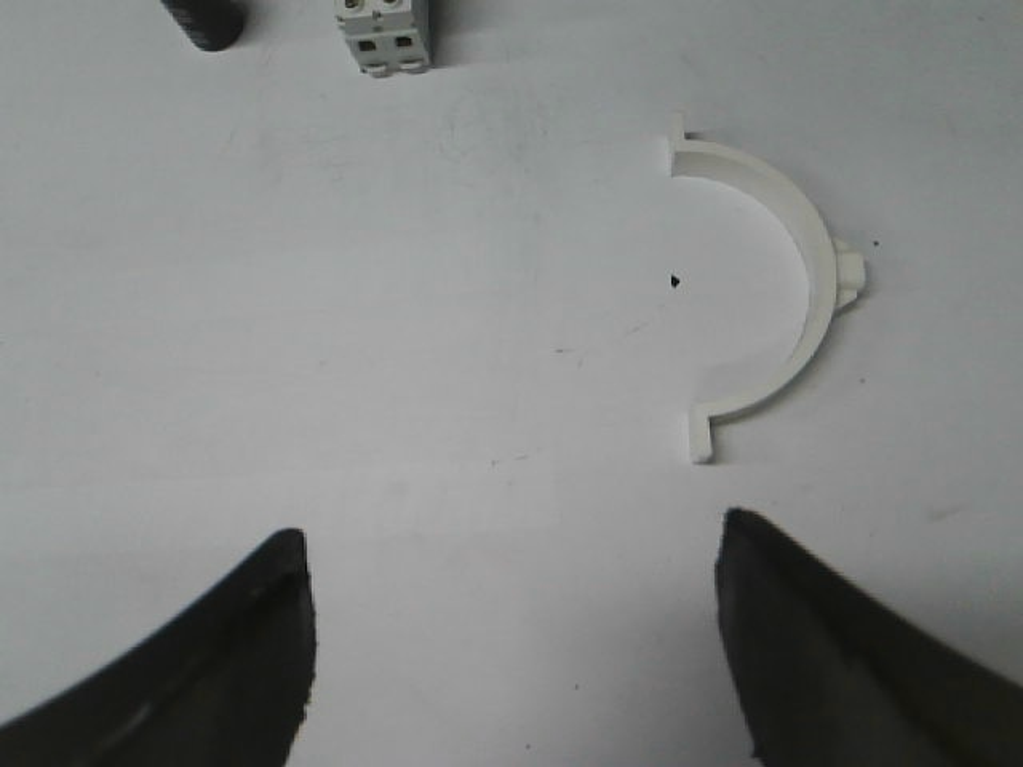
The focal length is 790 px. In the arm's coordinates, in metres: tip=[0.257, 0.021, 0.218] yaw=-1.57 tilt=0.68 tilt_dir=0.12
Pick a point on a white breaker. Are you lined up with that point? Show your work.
White breaker: at (386, 31)
Going straight down, the gripper lands at: (580, 608)
Gap right in the image: about -0.075 m
Gap up in the image: about 0.255 m
Image right, in the arm's axes = (cos(yaw), sin(yaw)) = (cos(-1.57), sin(-1.57)) = (0.001, -1.000)
Image up, in the arm's axes = (-sin(yaw), cos(yaw)) = (1.000, 0.001)
Move = gap right * image right + gap up * image up = -0.075 * (0.001, -1.000) + 0.255 * (1.000, 0.001) = (0.255, 0.075) m
Target = tip + move = (0.257, 0.021) + (0.255, 0.075) = (0.512, 0.096) m
Distance to move = sqrt(0.255^2 + 0.075^2) = 0.266 m
Lined up (within 0.02 m)? 0.266 >= 0.02, so no
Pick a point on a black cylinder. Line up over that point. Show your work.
Black cylinder: at (200, 24)
Going straight down, the gripper lands at: (580, 608)
Gap right in the image: about -0.171 m
Gap up in the image: about 0.278 m
Image right, in the arm's axes = (cos(yaw), sin(yaw)) = (cos(-1.57), sin(-1.57)) = (0.001, -1.000)
Image up, in the arm's axes = (-sin(yaw), cos(yaw)) = (1.000, 0.001)
Move = gap right * image right + gap up * image up = -0.171 * (0.001, -1.000) + 0.278 * (1.000, 0.001) = (0.278, 0.171) m
Target = tip + move = (0.257, 0.021) + (0.278, 0.171) = (0.535, 0.192) m
Distance to move = sqrt(0.278^2 + 0.171^2) = 0.326 m
Lined up to begin with (within 0.02 m)? 0.326 >= 0.02, so no
